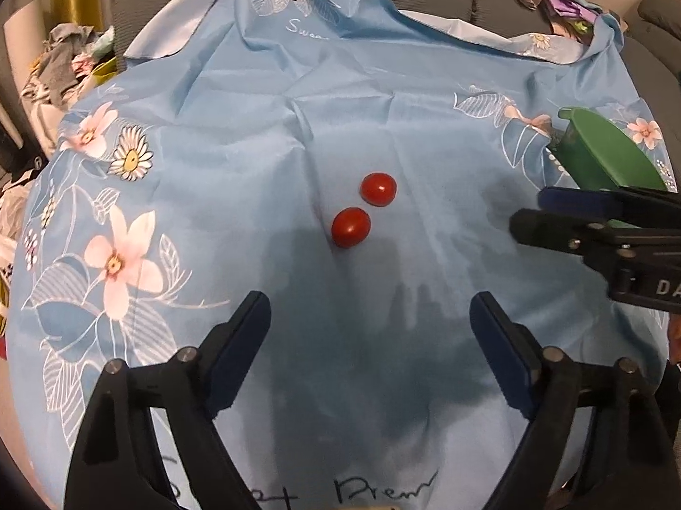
Operator: Estimate depth: the light blue flowered cloth. Measure in mm. No need to be exact. Spell it out.
Robot: two hundred four millimetres
Operator: Determine the physical width of the red tomato @ (350, 227). Measure in mm. No need to be exact. Spell it out.
Robot: twenty-nine millimetres
Operator: depth from camera for the red tomato @ (350, 227)
Measure in mm. No need to be exact. Spell it out.
Robot: one hundred ninety-four millimetres
